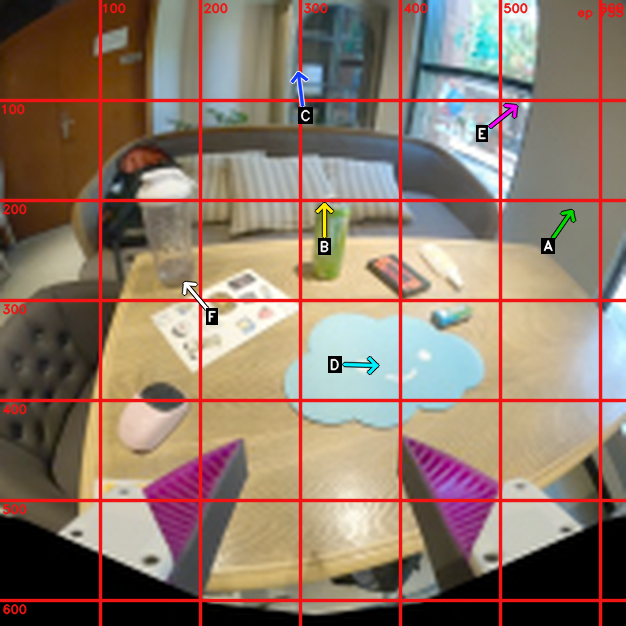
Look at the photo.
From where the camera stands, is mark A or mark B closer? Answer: The nearer to the camera, of mark A and mark B, is mark B.
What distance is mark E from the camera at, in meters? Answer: Mark E is at a depth of 1.295 metres.
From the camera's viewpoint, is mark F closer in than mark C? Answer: yes
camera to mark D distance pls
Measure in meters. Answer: In this image, the depth of mark D is roughly 0.468 metres.
